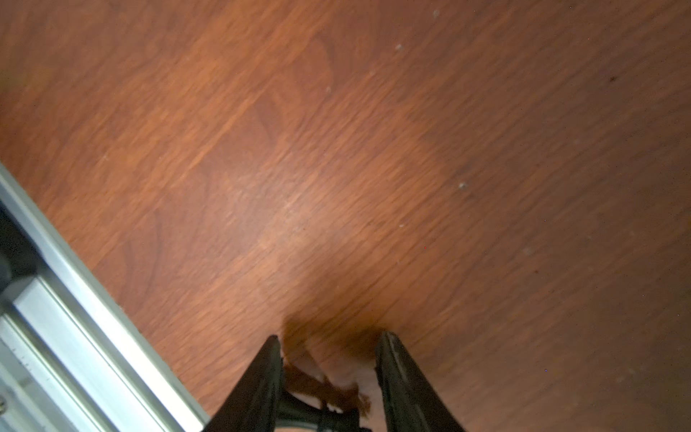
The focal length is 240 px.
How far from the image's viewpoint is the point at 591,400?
9.3 cm

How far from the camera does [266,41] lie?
8.5cm

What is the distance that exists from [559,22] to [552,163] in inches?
1.64

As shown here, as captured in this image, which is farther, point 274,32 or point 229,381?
point 229,381

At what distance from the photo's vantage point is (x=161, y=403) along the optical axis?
113 mm

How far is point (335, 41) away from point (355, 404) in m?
0.13

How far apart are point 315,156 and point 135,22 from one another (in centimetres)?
7.9

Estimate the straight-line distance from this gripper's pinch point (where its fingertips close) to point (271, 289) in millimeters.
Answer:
35

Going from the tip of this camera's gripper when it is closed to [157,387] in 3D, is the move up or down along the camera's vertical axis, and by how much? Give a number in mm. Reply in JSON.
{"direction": "down", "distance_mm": 24}

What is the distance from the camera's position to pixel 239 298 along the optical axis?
9.9cm

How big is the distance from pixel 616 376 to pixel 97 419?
0.23m

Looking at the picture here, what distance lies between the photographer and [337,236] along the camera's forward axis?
3.63 inches

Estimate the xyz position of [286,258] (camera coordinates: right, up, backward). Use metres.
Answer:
(-0.020, -0.016, -0.095)

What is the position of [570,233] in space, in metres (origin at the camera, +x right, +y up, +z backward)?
(0.083, -0.007, -0.086)

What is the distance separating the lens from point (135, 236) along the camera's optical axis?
10.0 centimetres

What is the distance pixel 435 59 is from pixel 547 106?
0.133ft

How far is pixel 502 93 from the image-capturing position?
82 millimetres

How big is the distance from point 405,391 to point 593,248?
8.2cm

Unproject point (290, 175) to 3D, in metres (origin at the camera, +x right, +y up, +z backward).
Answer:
(-0.017, 0.013, -0.091)

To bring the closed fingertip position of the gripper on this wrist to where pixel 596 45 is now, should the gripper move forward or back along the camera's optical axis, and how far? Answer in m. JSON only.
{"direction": "back", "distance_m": 0.017}

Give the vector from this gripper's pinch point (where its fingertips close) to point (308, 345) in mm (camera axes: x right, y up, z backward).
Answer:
(-12, 0, -4)

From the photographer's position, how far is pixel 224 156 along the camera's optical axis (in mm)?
92

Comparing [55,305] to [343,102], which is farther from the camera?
[55,305]

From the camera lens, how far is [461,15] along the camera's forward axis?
0.261 ft

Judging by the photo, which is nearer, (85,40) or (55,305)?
(85,40)
